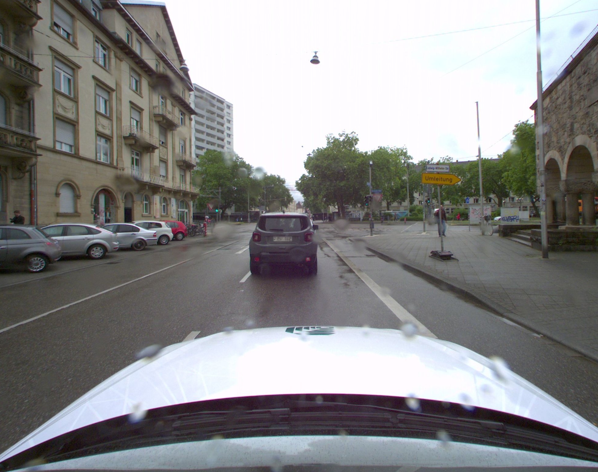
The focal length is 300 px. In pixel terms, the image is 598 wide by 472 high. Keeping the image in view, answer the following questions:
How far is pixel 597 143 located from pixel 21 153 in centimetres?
2354

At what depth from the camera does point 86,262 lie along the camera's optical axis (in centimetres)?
1204

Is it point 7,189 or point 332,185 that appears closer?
point 7,189

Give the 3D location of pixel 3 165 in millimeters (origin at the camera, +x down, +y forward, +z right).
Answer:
(-3461, 14559, -14418)

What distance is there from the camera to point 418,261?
906 centimetres

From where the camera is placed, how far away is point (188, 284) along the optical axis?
7066 millimetres

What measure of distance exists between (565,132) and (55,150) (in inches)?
1014

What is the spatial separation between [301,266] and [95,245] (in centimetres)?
1006

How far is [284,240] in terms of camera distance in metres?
7.26

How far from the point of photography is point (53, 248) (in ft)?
32.9

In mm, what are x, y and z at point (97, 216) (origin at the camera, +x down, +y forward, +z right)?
(-1438, 21551, -14495)

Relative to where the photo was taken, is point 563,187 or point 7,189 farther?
point 7,189

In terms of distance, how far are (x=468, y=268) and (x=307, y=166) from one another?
62.3 metres

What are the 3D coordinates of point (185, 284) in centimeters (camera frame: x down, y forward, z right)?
(110, 702, -262)

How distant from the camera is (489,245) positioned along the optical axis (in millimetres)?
11652

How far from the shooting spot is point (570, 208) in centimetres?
1156

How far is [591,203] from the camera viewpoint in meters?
11.2

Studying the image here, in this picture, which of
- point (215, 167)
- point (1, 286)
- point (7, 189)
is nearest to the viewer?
point (1, 286)

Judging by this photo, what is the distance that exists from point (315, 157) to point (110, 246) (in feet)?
201

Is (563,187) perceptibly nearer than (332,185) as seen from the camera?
Yes

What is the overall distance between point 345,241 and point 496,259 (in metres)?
10.5

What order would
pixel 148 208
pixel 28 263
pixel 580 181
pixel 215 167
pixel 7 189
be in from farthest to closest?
pixel 215 167 → pixel 148 208 → pixel 7 189 → pixel 580 181 → pixel 28 263

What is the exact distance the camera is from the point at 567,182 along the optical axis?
37.4 feet
